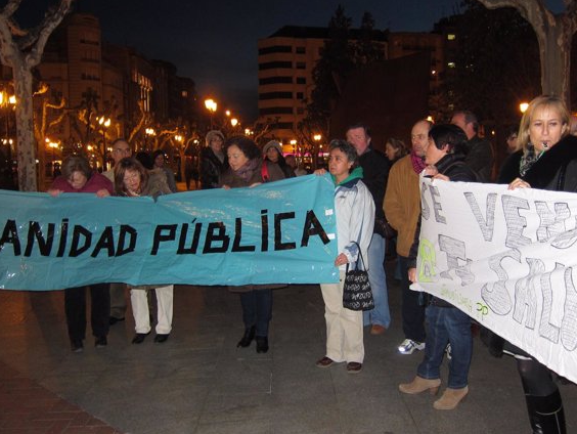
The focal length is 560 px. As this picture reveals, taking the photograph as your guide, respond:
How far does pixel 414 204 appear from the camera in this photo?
16.9ft

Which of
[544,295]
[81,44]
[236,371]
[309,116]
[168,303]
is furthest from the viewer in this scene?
[81,44]

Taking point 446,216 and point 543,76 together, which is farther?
point 543,76

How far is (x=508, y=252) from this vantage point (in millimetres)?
3511

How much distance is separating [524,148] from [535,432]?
5.70 ft

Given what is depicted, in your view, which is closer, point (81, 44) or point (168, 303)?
point (168, 303)

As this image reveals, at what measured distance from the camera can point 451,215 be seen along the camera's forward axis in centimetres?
398

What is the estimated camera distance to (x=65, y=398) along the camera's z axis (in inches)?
177

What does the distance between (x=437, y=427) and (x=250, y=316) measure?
7.57ft

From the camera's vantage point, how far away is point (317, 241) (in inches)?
199

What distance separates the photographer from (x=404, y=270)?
541cm

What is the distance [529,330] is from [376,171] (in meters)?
3.31

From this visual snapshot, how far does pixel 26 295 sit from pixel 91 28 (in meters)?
70.3

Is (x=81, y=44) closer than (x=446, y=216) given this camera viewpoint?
No

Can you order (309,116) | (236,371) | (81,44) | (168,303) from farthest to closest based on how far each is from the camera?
(81,44)
(309,116)
(168,303)
(236,371)

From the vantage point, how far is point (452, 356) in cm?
412

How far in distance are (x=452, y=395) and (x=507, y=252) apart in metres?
1.26

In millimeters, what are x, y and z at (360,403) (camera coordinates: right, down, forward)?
(545, 1408, 4219)

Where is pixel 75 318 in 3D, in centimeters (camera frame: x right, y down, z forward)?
(-209, 100, 553)

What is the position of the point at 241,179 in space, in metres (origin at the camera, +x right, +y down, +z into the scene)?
(-0.46, -0.37, 5.58)

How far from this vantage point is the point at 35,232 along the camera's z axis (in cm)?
580

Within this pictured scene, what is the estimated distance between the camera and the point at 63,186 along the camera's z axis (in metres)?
5.92

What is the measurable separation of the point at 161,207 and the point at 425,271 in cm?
276
